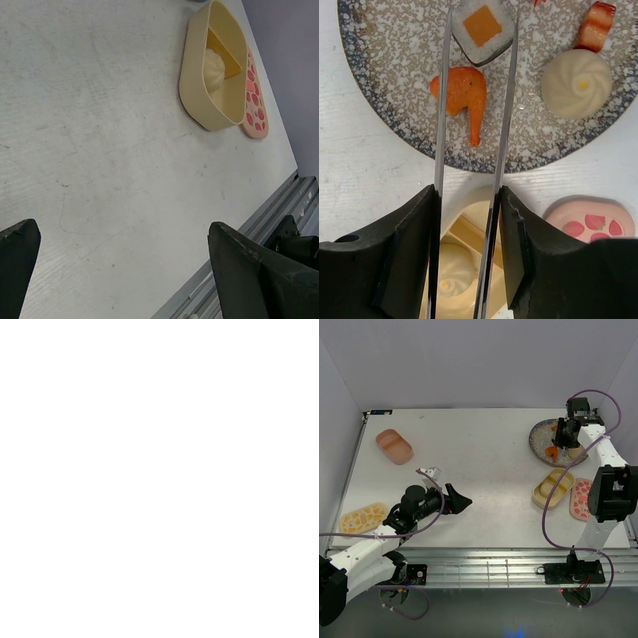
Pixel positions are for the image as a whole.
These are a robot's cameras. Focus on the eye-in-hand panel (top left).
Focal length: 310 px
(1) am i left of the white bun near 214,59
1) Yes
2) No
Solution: 1
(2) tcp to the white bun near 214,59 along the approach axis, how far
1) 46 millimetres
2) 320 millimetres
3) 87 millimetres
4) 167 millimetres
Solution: 2
